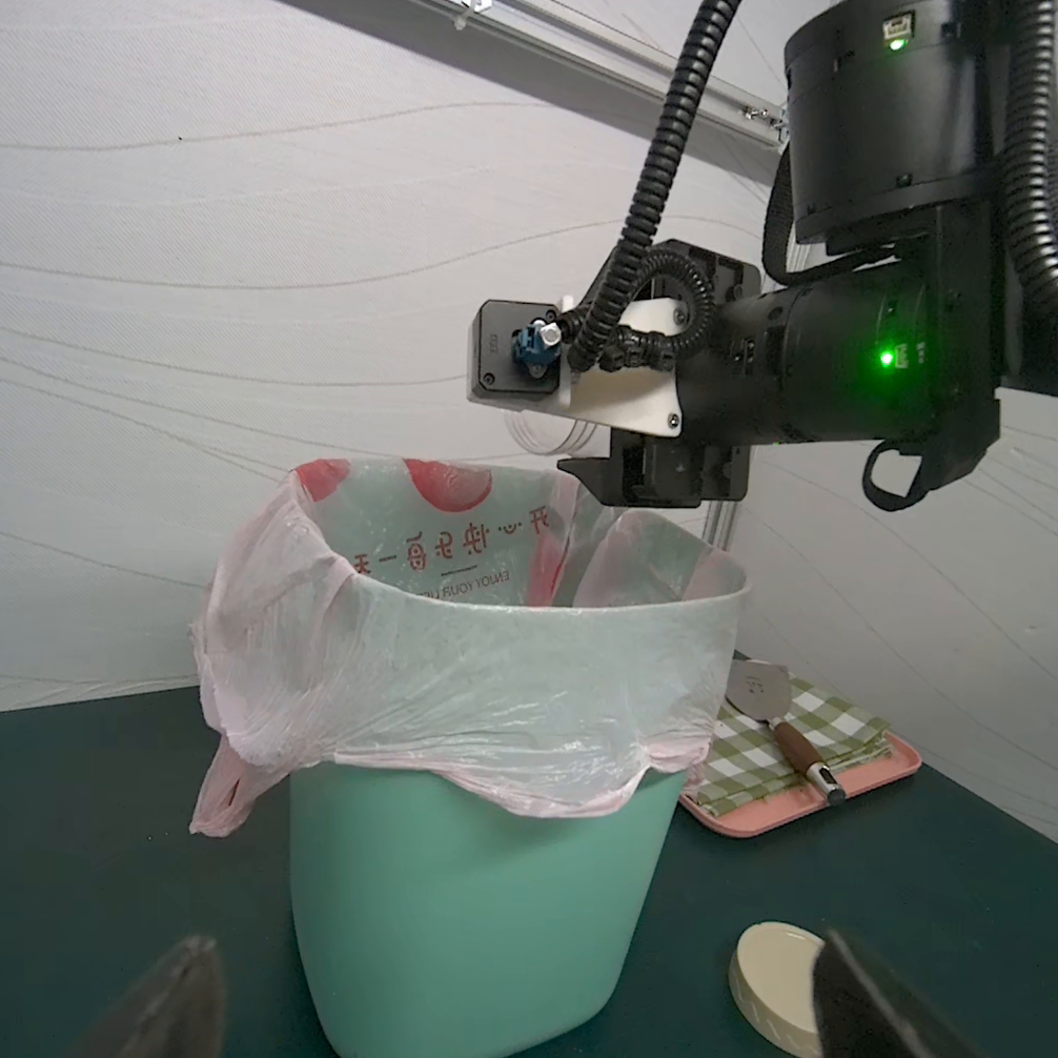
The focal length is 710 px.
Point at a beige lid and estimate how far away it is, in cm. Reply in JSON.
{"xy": [776, 951], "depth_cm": 45.4}
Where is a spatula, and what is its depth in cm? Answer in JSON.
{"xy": [763, 692], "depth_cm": 77.8}
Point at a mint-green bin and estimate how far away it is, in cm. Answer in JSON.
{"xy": [468, 911], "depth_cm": 31.2}
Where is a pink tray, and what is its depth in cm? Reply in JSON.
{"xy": [797, 801], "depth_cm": 62.4}
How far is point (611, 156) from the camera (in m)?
0.688
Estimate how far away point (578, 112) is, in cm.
65.2
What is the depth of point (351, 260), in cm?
59.4
